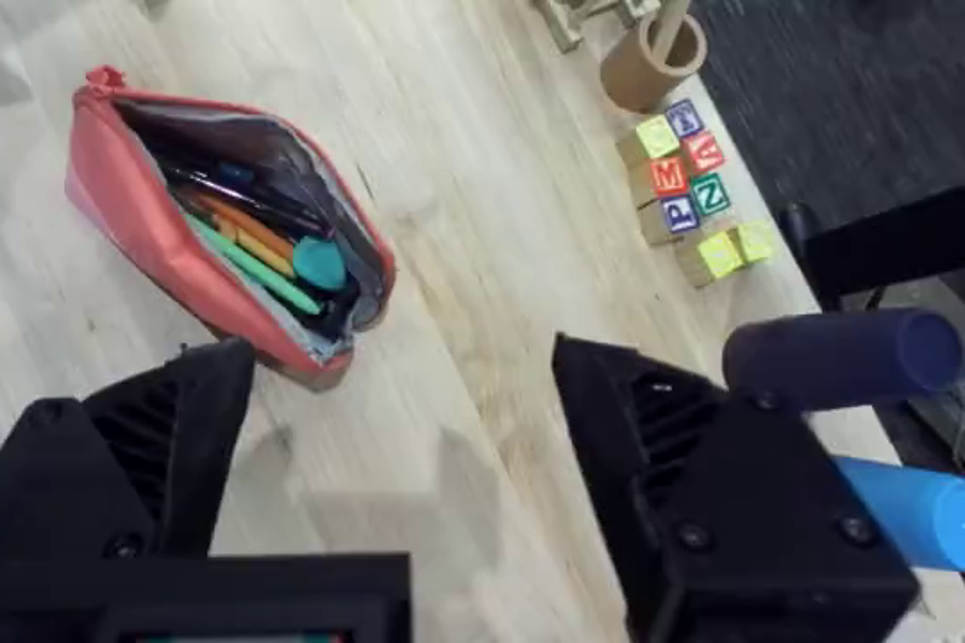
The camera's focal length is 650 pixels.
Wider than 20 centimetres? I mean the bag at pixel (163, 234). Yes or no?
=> no
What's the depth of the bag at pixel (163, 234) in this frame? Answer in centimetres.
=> 37.0
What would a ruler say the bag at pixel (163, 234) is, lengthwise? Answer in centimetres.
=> 21.8
